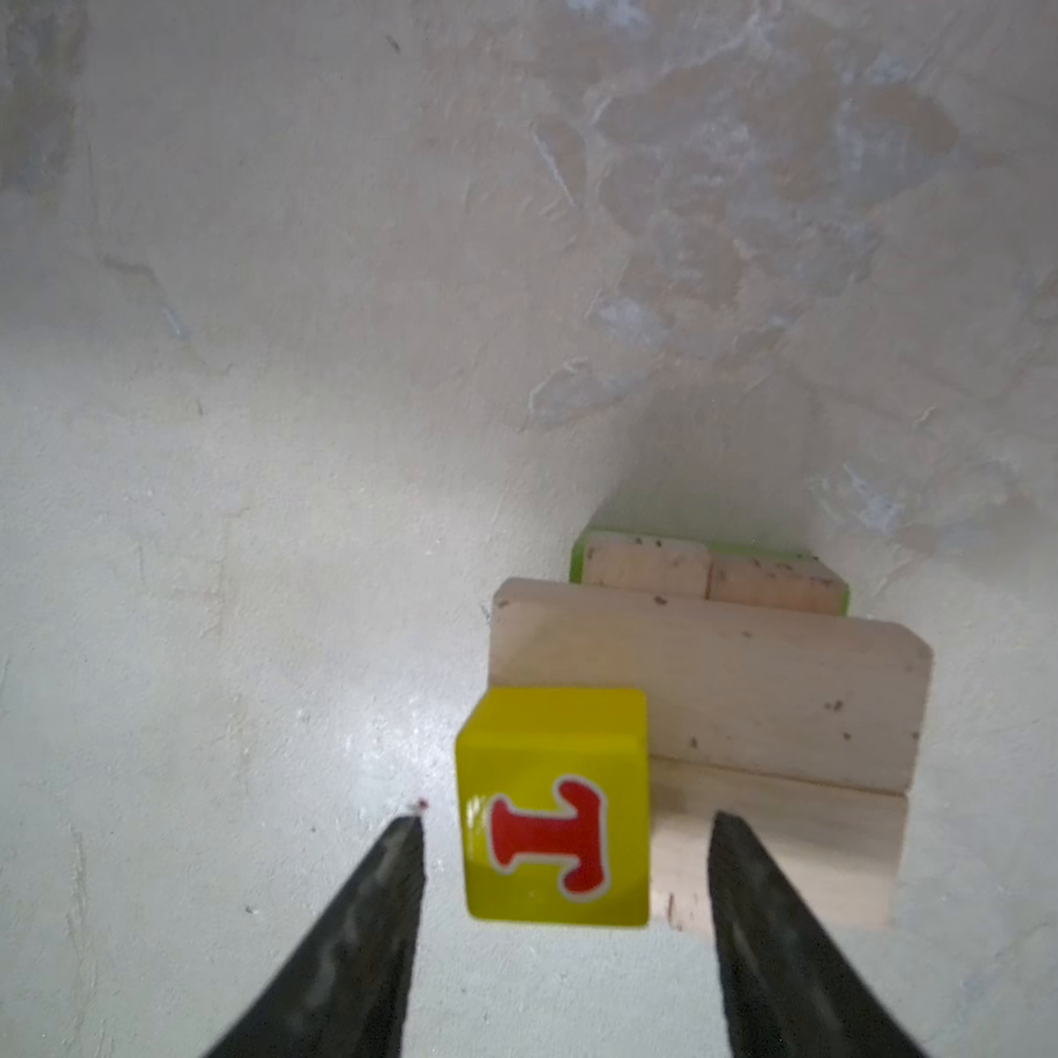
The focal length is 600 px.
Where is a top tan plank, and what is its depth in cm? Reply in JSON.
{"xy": [780, 692], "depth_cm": 10.2}
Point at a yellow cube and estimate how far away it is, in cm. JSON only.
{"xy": [551, 747], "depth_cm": 8.9}
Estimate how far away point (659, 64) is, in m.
0.143
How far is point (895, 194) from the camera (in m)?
0.140
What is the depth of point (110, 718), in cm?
19.2
